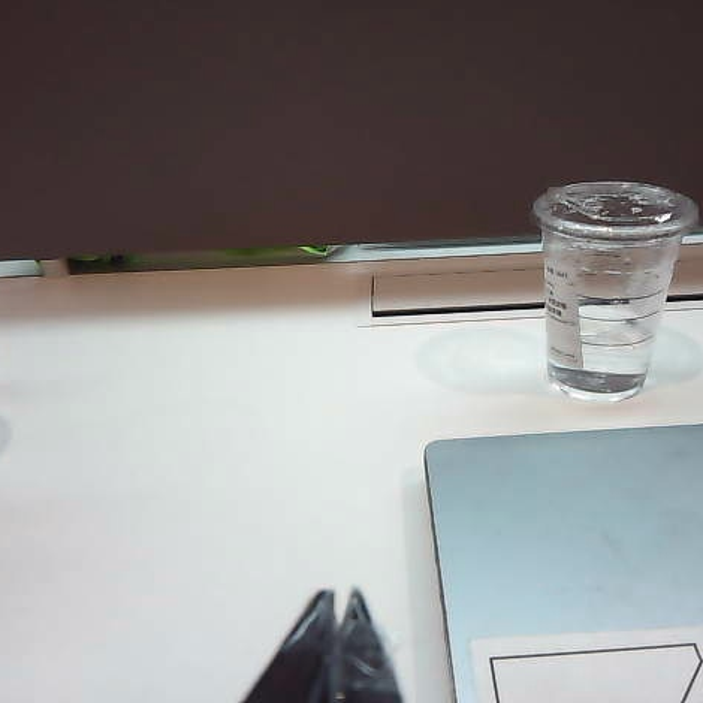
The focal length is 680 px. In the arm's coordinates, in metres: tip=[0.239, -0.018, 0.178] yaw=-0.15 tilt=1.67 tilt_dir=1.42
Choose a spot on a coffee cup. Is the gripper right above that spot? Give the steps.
Coffee cup: pixel (614, 293)
Going straight down, the gripper lands: below the picture
Offset right in the picture ≈ 0.125 m
Offset up in the picture ≈ 0.307 m
Picture right, in the arm's axes = (cos(yaw), sin(yaw)) = (cos(-0.15), sin(-0.15)) = (0.989, -0.149)
Picture up, in the arm's axes = (-sin(yaw), cos(yaw)) = (0.149, 0.989)
Move = offset right × picture right + offset up × picture up = 0.125 × (0.989, -0.149) + 0.307 × (0.149, 0.989) = (0.169, 0.285) m
Goal = tip + move = (0.239, -0.018) + (0.169, 0.285) = (0.408, 0.267) m
Length of the move = √(0.169² + 0.285²) = 0.331 m
Lined up (within 0.02 m)? 0.331 ≥ 0.02, so no
